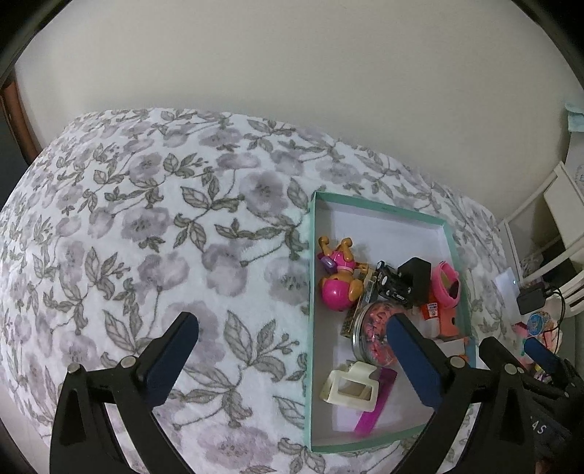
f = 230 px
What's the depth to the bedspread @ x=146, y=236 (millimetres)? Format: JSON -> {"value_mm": 238}
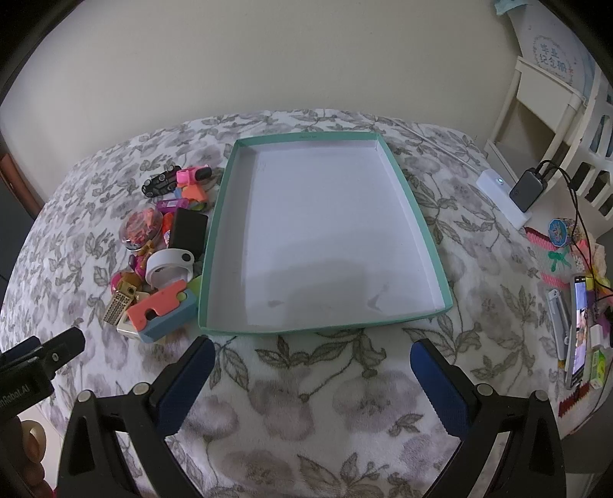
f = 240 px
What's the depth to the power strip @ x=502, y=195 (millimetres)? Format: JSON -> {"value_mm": 277}
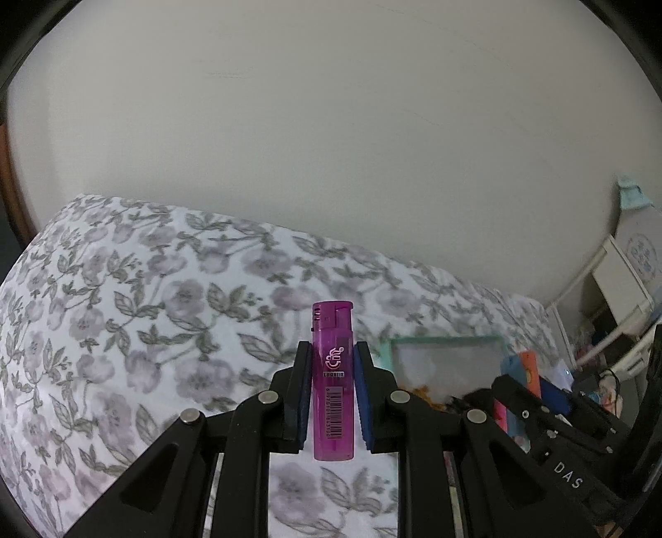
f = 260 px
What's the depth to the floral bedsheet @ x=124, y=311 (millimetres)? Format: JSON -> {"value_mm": 269}
